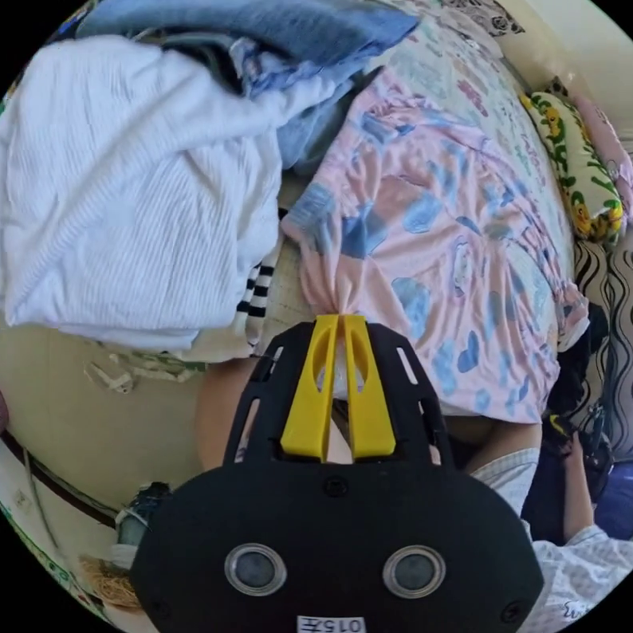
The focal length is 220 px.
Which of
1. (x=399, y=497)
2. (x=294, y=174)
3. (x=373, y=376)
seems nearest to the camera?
(x=399, y=497)

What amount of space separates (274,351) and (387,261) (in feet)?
0.452

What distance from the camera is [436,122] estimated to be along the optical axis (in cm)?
17.3

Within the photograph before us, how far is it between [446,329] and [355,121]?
0.229 metres

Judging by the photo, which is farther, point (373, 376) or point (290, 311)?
point (290, 311)

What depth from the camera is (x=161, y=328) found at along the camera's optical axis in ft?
0.275

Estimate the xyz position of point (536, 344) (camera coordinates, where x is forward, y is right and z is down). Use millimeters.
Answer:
(309, 445, 62)

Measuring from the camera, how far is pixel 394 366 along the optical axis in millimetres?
85

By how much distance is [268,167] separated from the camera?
110mm

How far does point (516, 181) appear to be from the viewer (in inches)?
10.68

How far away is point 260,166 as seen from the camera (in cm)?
10.9

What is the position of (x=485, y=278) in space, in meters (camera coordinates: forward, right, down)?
(0.233, 0.218, -0.049)

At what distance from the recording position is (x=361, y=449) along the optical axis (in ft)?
0.198

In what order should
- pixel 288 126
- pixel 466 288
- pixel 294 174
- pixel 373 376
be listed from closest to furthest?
pixel 373 376 → pixel 288 126 → pixel 294 174 → pixel 466 288

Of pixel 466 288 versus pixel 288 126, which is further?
pixel 466 288

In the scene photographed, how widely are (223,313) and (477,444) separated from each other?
605 mm

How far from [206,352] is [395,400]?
11.5cm

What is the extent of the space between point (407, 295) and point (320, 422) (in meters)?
0.165

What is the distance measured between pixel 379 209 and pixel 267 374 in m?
0.168

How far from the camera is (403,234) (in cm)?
18.8

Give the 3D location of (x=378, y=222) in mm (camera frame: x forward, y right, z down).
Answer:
(179, 53, -83)

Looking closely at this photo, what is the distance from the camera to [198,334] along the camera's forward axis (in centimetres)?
12.9

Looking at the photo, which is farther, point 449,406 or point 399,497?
point 449,406
